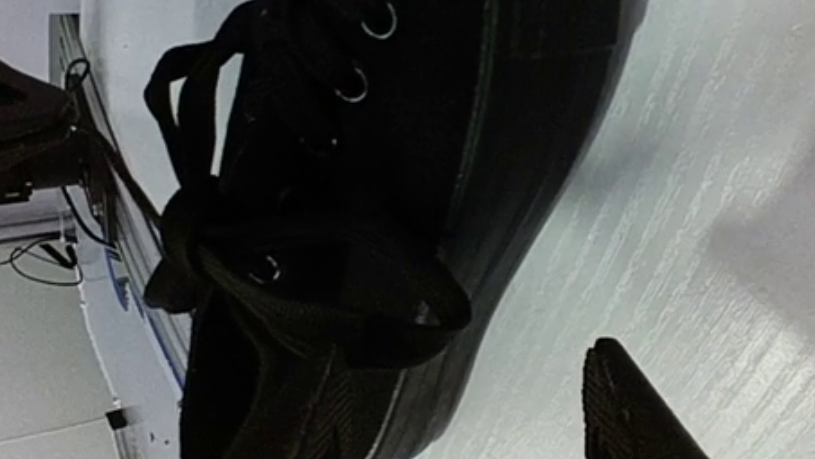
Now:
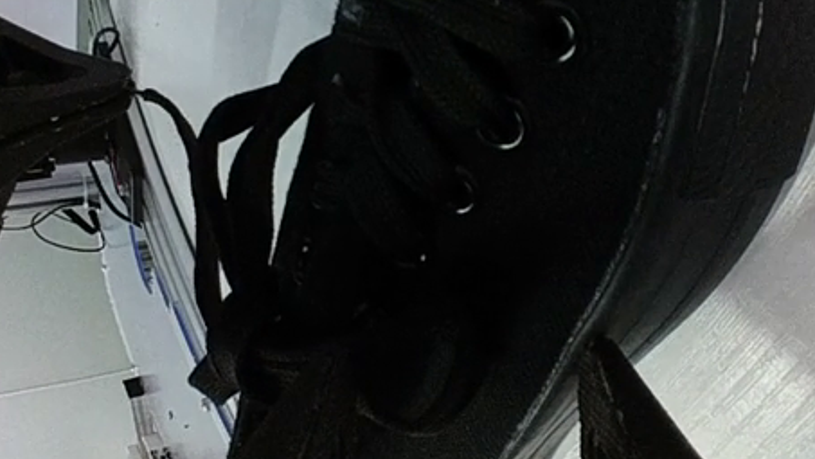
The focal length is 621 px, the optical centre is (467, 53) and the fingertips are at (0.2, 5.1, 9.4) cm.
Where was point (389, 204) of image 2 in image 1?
[301, 97]
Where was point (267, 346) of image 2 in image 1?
[212, 224]
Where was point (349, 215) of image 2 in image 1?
[271, 113]
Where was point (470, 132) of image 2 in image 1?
[357, 25]
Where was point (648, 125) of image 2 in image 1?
out of view
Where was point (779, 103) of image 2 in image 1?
out of view
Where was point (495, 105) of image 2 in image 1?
[373, 0]
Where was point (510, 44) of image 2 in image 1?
out of view
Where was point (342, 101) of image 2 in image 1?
[267, 23]
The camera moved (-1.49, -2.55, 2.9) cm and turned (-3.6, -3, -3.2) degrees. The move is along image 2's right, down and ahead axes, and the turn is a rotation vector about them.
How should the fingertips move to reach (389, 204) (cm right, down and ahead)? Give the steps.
Same point in image 1: (301, 97)
Lens distortion: small
Without the rotation = (301, 97) rotated by (3.6, 3, 3.2) degrees = (335, 49)
Shift in y = 49 − 204 = -155 px
Pixels from centre = 49 − 53 = -4 px
Depth = (focal length × move down − pixels from centre × move ahead) ÷ shift = (621 × (-2.55) − (-4) × 2.9) ÷ (-155) = (-1583.55 − (-11.6)) ÷ (-155) = -1571.95 ÷ (-155) = 10.1 cm
Right of the camera = (x − centre x) × depth ÷ focal length = (389 − 467) × 10.1 ÷ 621 = -1.3 cm
Down from the camera = (y − centre y) × depth ÷ focal length = (204 − 53) × 10.1 ÷ 621 = 2.5 cm
Offset = (right, down, depth) − fingertips = (-1.3, 2.5, 10.1) − (0.2, 5.1, 9.4) = (-1.5, -2.6, 0.7) cm
If I closed now, would that point be between the fingertips? no
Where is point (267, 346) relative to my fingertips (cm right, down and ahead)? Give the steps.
Same point in image 1: (212, 224)
Lens distortion: too large to triangulate
Depth by eye ≈ 10.6 cm
Right of the camera ≈ -3.8 cm
Down from the camera ≈ 5.6 cm
Offset = (right, down, depth) − fingertips = (-3.8, 5.6, 10.6) − (0.2, 5.1, 9.4) = (-4.0, 0.5, 1.2) cm
If I closed now, would that point be between the fingertips? maybe
